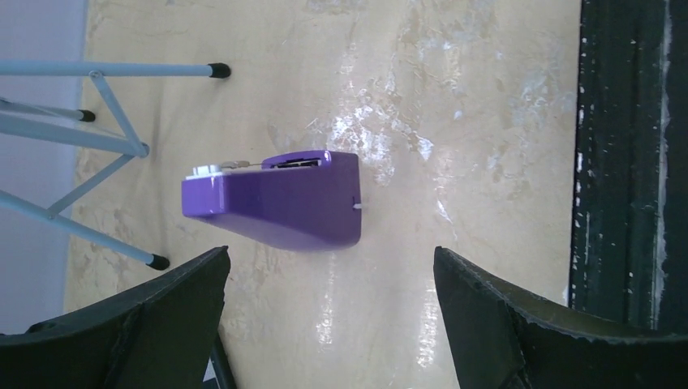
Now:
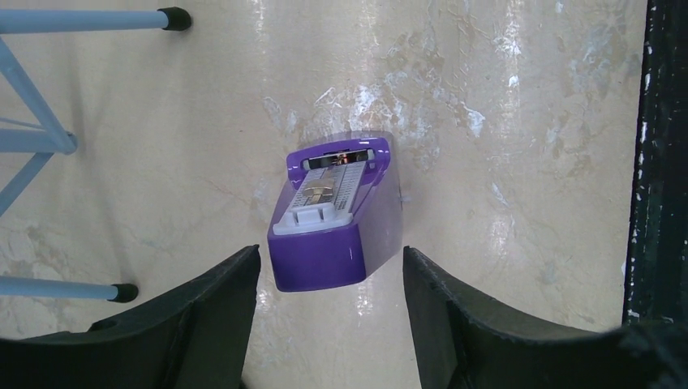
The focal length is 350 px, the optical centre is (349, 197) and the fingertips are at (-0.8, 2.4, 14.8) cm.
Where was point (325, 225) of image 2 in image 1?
[210, 174]
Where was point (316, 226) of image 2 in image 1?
[205, 175]
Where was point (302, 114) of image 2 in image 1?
[294, 137]
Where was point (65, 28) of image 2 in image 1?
[143, 74]
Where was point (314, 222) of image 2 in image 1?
[205, 173]
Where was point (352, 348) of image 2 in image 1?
[312, 336]
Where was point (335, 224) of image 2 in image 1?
[215, 174]
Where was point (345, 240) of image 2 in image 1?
[220, 184]
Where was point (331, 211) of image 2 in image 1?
[218, 167]
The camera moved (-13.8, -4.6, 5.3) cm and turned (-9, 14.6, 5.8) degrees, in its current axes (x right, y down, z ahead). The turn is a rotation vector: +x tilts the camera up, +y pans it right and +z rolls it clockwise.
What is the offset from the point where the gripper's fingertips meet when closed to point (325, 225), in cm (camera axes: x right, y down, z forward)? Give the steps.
Match in image 1: (210, 174)
Lens distortion: small
Without the rotation = (210, 174) rotated by (9, -14.6, -5.8) degrees = (82, 131)
Parallax in x = 82 − 325 = -243 px
Pixels from centre = 82 − 349 = -267 px
Depth = (focal length × move right − pixels from centre × move ahead) / parallax = (350 × (-13.8) − (-267) × 5.3) / (-243) = (-4830 − (-1415.1)) / (-243) = -3414.9 / (-243) = 14.1 cm
Right of the camera = (x − centre x) × depth / focal length = (325 − 349) × 14.1 / 350 = -1.0 cm
Down from the camera = (y − centre y) × depth / focal length = (225 − 197) × 14.1 / 350 = 1.1 cm
From the fingertips = (right, down, depth) − fingertips = (-1.0, 1.1, 14.1) − (-0.8, 2.4, 14.8) = (-0.2, -1.3, -0.7) cm
Would closing now pinch that exact spot? maybe
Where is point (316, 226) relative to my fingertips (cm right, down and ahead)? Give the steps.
Match in image 1: (205, 175)
Lens distortion: small
Without the rotation = (205, 175) rotated by (9, -14.6, -5.8) degrees = (76, 133)
Parallax in x = 76 − 316 = -240 px
Pixels from centre = 76 − 349 = -273 px
Depth = (focal length × move right − pixels from centre × move ahead) / parallax = (350 × (-13.8) − (-273) × 5.3) / (-240) = (-4830 − (-1446.9)) / (-240) = -3383.1 / (-240) = 14.1 cm
Right of the camera = (x − centre x) × depth / focal length = (316 − 349) × 14.1 / 350 = -1.3 cm
Down from the camera = (y − centre y) × depth / focal length = (226 − 197) × 14.1 / 350 = 1.2 cm
From the fingertips = (right, down, depth) − fingertips = (-1.3, 1.2, 14.1) − (-0.8, 2.4, 14.8) = (-0.5, -1.2, -0.7) cm
Would closing now pinch that exact spot? maybe
